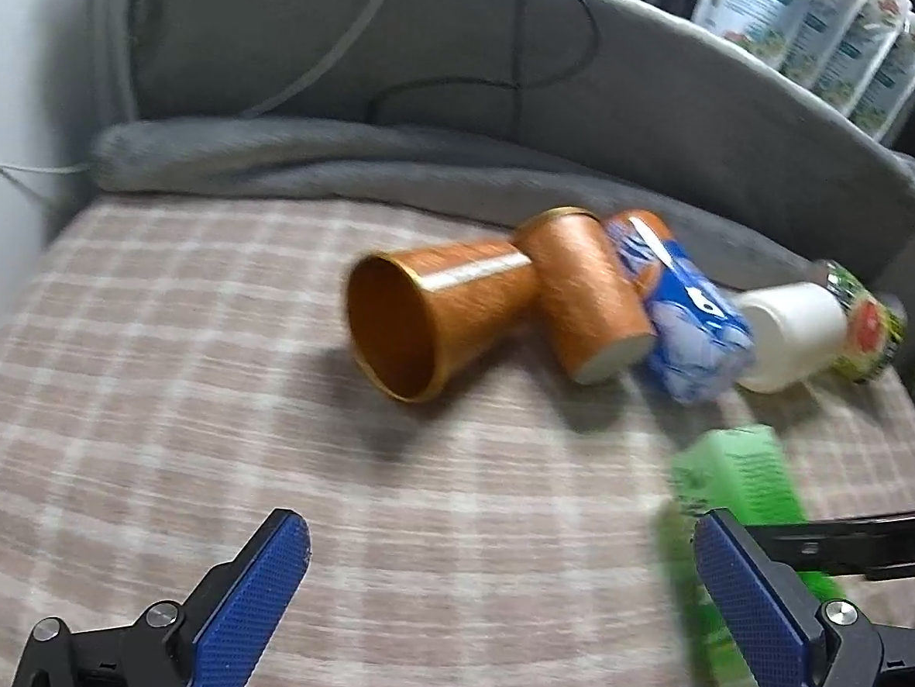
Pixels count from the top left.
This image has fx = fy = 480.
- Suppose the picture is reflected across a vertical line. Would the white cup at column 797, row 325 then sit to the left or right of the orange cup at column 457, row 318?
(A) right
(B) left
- (B)
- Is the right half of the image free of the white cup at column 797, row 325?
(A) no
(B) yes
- (A)
